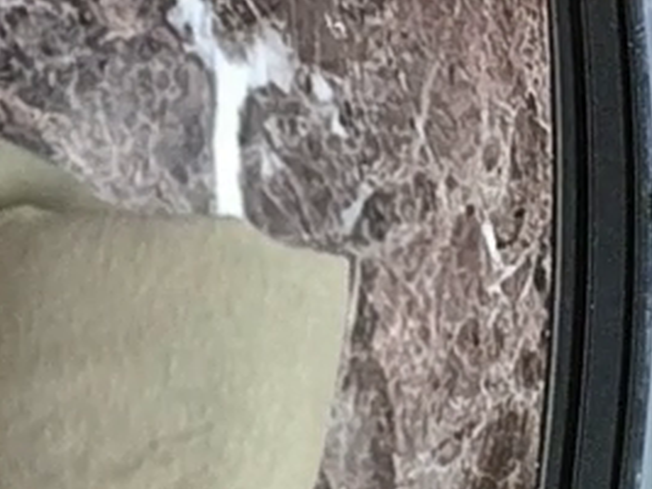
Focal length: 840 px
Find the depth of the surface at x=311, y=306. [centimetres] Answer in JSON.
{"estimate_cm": 10.3}
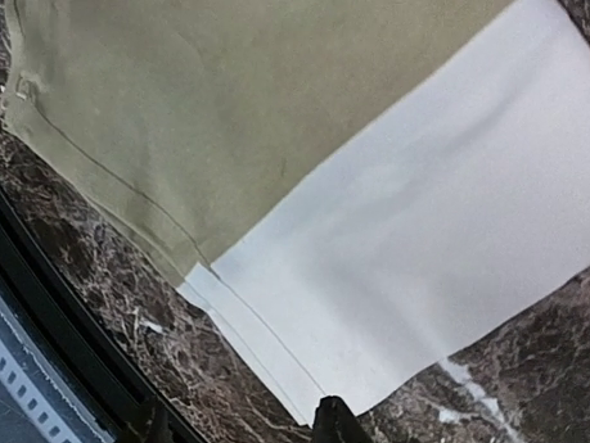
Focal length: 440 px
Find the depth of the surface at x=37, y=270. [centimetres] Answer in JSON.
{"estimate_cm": 19.1}
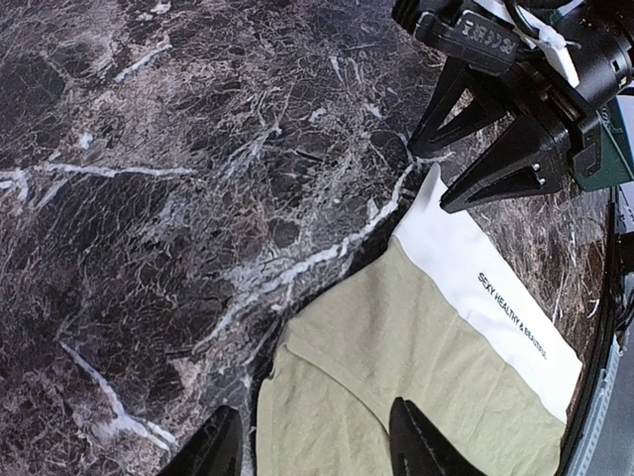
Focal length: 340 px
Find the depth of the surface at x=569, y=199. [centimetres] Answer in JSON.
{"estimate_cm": 33.7}
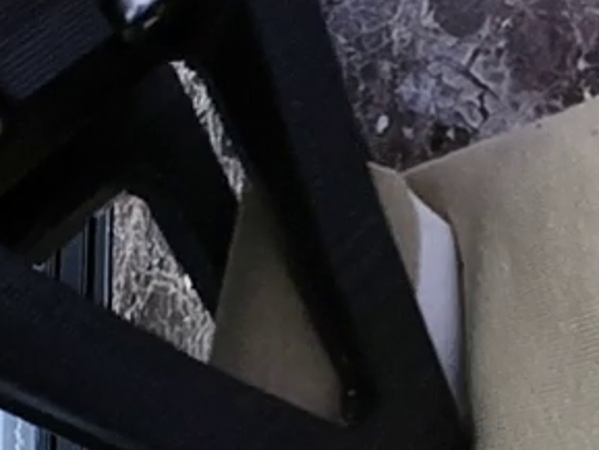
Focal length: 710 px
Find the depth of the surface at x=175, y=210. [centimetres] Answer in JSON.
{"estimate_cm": 10.7}
